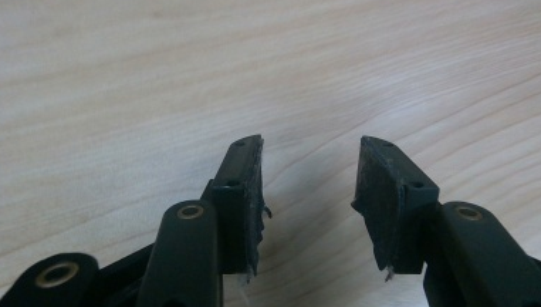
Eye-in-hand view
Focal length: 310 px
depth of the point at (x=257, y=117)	146 mm.
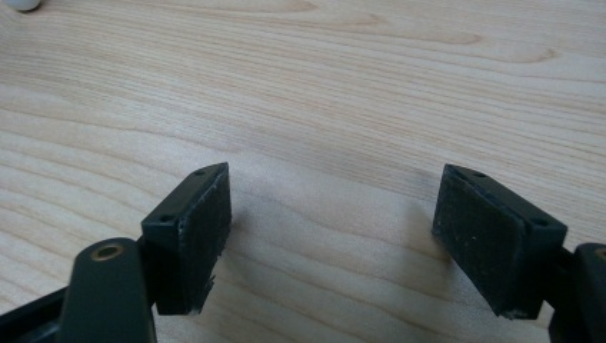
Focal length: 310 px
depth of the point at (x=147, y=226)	61 mm.
